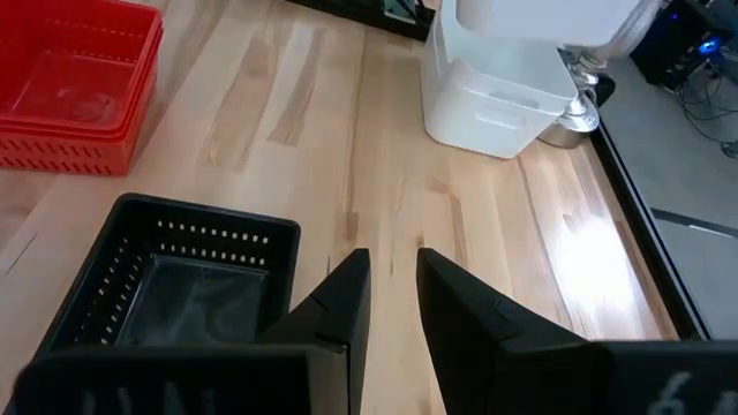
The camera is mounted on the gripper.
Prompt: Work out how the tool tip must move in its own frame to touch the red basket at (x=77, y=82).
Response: 10.5 in left, 1.7 in up, 10.0 in forward

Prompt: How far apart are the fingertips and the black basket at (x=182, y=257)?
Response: 8.1 in

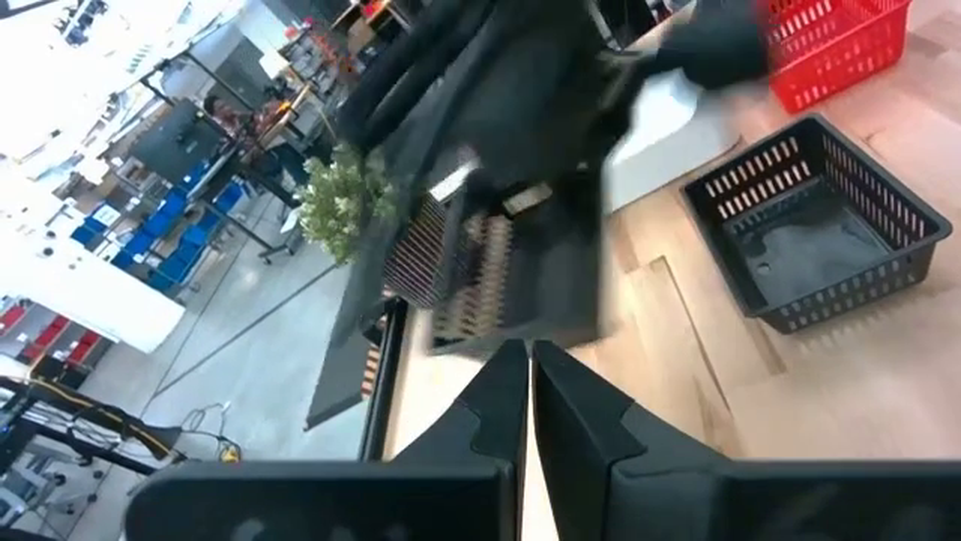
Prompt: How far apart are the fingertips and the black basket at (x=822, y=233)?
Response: 14.3 in

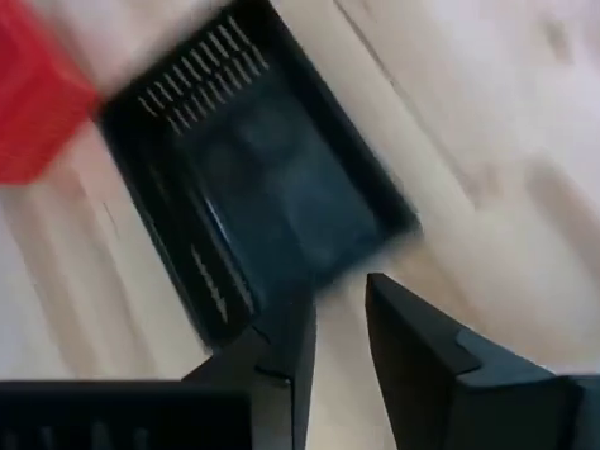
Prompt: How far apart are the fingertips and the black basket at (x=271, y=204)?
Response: 6.1 in

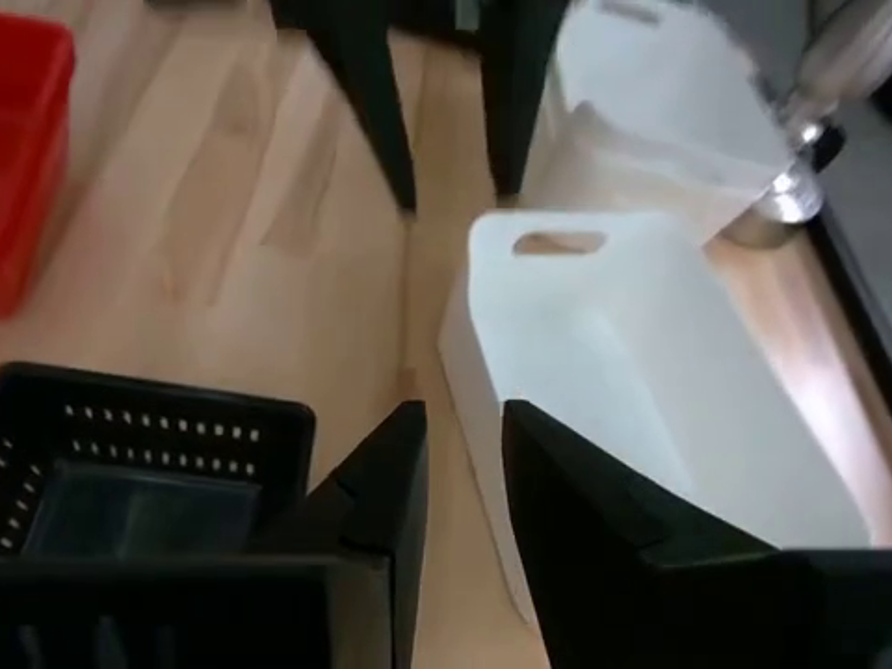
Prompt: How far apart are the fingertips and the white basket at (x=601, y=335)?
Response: 11.3 in

